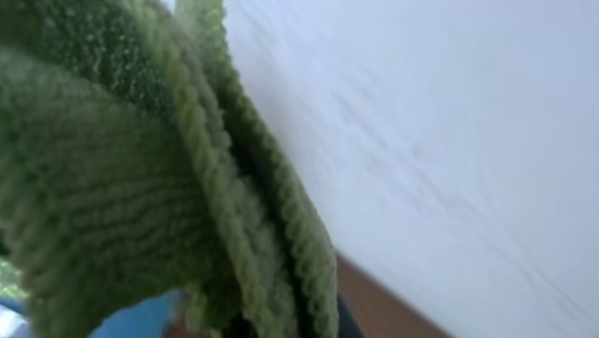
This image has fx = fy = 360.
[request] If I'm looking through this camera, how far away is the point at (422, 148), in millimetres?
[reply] 332 millimetres
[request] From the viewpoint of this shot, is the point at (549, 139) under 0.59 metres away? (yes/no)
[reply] Yes
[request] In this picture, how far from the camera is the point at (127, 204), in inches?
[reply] 2.9 inches
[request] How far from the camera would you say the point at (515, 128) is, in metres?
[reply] 0.293 metres
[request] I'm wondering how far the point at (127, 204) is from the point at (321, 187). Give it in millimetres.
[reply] 330 millimetres
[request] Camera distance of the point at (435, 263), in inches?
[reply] 16.6 inches
